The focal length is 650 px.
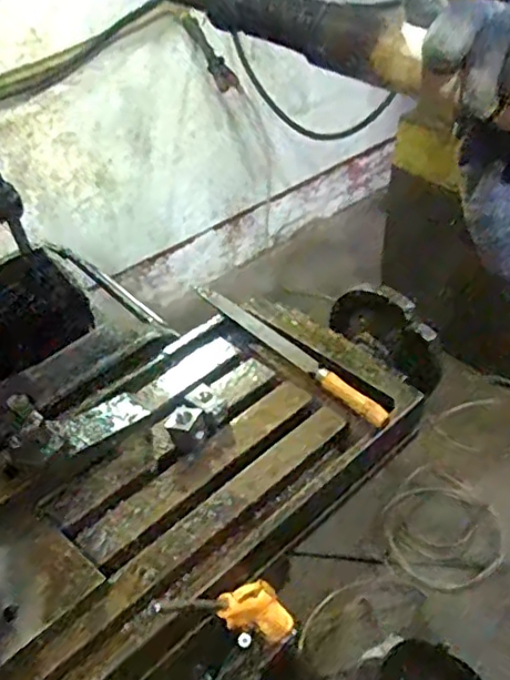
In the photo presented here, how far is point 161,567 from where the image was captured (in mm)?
489

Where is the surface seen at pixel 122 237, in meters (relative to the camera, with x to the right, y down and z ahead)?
(-0.382, -0.285, 1.960)

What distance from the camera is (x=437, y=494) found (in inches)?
58.83

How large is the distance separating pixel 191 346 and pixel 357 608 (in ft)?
2.456

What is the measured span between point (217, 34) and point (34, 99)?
1.621ft

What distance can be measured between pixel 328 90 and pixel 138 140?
2.131 feet

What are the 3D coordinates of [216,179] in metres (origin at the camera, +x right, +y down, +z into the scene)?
(-0.112, -0.468, 2.039)

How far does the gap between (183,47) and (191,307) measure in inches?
30.49

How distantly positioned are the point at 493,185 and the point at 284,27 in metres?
1.871

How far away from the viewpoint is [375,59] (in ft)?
0.941

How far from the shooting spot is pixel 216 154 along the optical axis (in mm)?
1978

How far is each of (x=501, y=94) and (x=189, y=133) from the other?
5.731ft

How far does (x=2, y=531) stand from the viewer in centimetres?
49.6

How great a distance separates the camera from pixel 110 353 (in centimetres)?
66.0

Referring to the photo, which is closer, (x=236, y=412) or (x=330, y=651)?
(x=236, y=412)

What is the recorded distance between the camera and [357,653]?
3.605 feet

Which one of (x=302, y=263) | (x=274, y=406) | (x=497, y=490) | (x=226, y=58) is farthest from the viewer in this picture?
(x=302, y=263)

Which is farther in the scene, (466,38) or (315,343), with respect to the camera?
(315,343)

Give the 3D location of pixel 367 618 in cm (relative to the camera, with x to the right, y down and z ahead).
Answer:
(21.3, 52.8, 116.6)

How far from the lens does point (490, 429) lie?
1.511m

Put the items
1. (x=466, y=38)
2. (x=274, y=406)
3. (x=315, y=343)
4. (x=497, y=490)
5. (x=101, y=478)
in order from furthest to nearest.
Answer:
(x=497, y=490), (x=315, y=343), (x=274, y=406), (x=101, y=478), (x=466, y=38)

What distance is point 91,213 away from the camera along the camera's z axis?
6.058 feet

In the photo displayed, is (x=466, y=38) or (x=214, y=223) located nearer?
(x=466, y=38)
